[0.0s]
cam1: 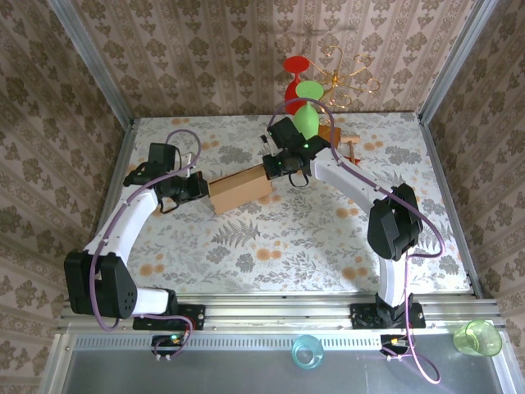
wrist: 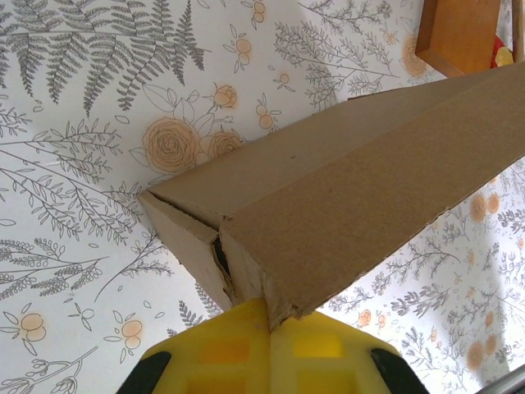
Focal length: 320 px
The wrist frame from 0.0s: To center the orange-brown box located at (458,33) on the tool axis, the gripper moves 220mm to the right and 83mm up.
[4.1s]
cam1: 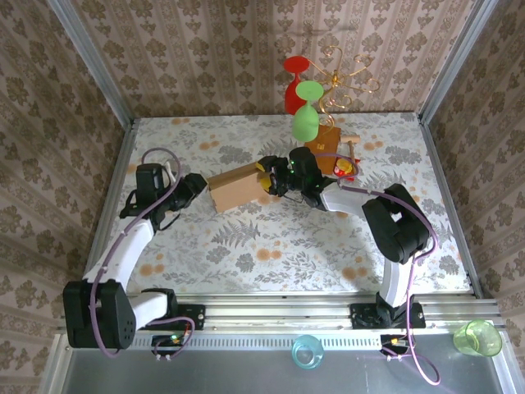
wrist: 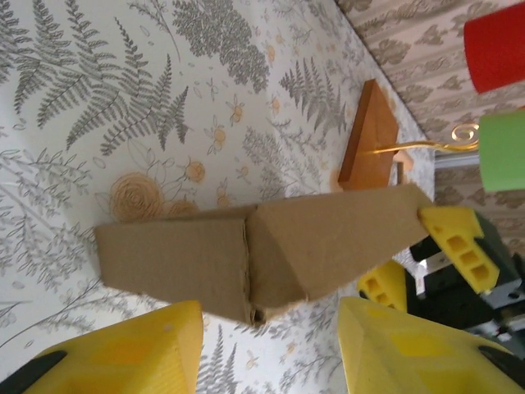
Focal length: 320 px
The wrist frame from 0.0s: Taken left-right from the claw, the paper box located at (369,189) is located 30mm to the right.
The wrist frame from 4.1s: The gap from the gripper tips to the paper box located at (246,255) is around 27mm.
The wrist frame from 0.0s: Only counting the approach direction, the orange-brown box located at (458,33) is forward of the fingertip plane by 342mm.
